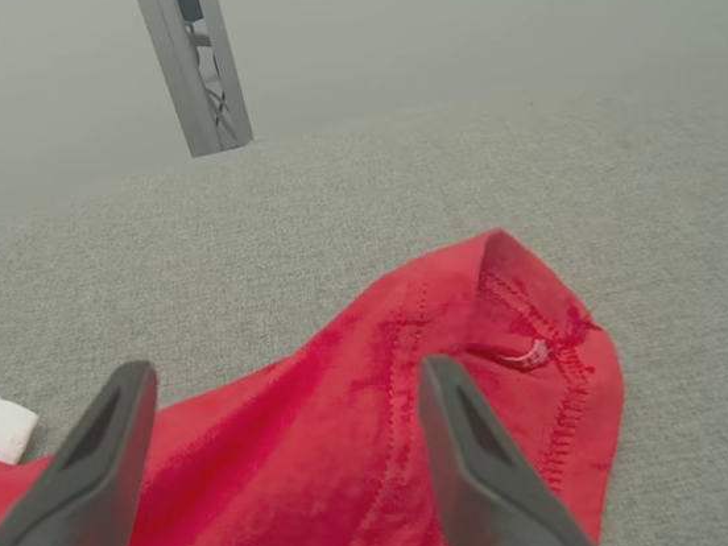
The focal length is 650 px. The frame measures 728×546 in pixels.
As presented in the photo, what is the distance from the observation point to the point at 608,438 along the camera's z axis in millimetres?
179

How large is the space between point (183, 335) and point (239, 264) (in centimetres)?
4.7

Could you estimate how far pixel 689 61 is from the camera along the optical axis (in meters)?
0.407

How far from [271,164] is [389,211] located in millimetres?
103

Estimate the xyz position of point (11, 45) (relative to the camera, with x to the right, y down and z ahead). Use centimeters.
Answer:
(-33.1, -21.5, 58.8)

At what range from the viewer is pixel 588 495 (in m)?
0.165

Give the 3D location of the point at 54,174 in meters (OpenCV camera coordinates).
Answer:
(-0.326, -0.105, 0.659)

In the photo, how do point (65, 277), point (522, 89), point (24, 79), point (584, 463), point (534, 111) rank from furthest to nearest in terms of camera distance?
point (24, 79)
point (522, 89)
point (534, 111)
point (65, 277)
point (584, 463)

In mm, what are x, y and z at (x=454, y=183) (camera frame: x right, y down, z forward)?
(40, -40, 306)

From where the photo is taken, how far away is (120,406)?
87 millimetres

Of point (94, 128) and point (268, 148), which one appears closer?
point (268, 148)

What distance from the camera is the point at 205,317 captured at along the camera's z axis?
243mm

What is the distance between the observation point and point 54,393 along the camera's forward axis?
8.52 inches

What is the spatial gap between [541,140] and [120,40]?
17.57 inches

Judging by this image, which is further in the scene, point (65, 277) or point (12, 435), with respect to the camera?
point (65, 277)

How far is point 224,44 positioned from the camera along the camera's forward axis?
0.638 m

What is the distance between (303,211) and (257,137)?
0.416 metres

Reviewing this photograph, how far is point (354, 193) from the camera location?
0.313 m

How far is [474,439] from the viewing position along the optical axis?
86 millimetres

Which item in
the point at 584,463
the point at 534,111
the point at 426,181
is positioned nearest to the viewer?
the point at 584,463

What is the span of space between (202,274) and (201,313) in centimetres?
2.7

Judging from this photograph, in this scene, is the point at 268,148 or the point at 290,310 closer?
the point at 290,310

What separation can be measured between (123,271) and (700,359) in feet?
0.727
